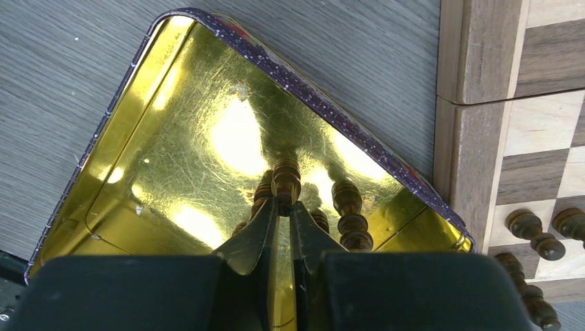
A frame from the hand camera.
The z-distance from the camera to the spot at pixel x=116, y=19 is 149 mm.
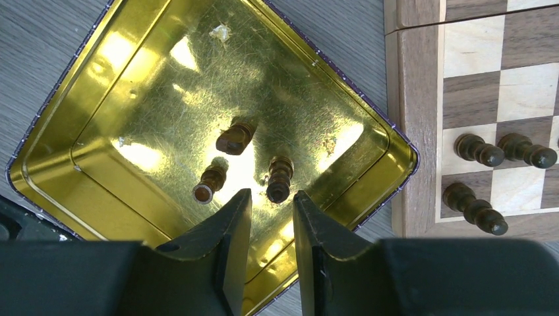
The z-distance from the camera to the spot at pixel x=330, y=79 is 181 mm.
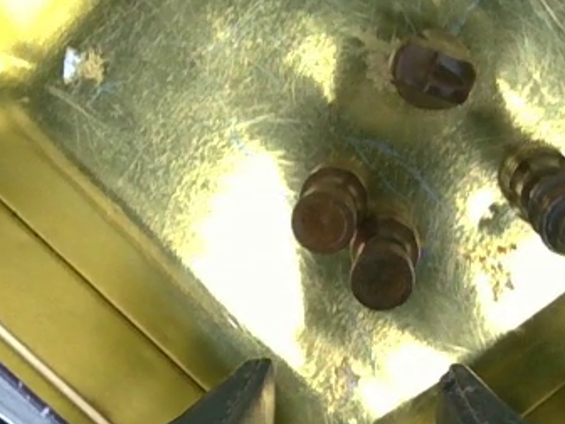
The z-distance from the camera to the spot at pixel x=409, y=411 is 187 mm.
